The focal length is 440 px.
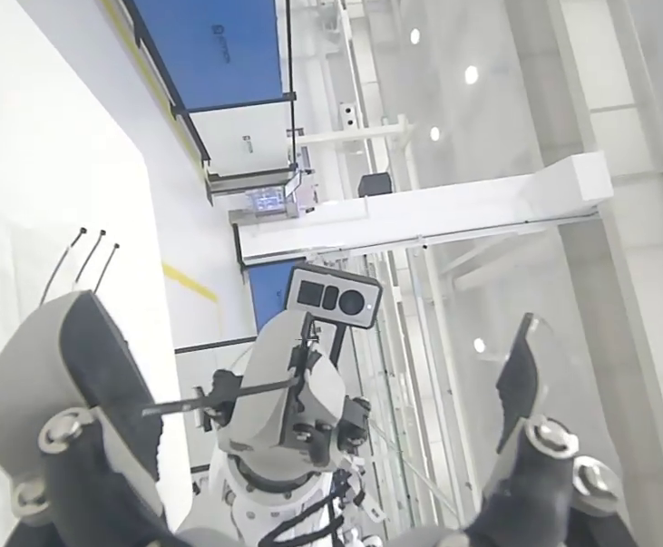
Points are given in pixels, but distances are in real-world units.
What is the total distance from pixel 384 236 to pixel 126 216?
341.2 cm

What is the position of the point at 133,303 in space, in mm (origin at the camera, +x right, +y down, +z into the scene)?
(-272, 42, 547)

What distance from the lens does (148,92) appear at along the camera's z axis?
236.8 centimetres

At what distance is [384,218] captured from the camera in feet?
12.721

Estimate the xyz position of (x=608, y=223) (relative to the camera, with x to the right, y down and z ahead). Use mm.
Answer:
(2061, -369, 3143)

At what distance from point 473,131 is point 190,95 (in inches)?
122.12

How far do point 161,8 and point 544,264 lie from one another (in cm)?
369.0

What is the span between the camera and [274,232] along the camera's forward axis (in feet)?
13.189

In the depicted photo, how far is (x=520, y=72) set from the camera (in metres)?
3.800

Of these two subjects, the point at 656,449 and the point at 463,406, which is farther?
the point at 463,406

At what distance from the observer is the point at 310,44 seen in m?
5.446

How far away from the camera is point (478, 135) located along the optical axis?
14.689 feet

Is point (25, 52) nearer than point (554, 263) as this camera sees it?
Yes

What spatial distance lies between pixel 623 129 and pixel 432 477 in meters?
4.672

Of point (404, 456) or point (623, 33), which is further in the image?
point (404, 456)

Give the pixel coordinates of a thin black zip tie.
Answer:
(185, 405)

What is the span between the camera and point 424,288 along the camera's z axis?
588.3 cm

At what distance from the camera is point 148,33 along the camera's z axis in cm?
221.1
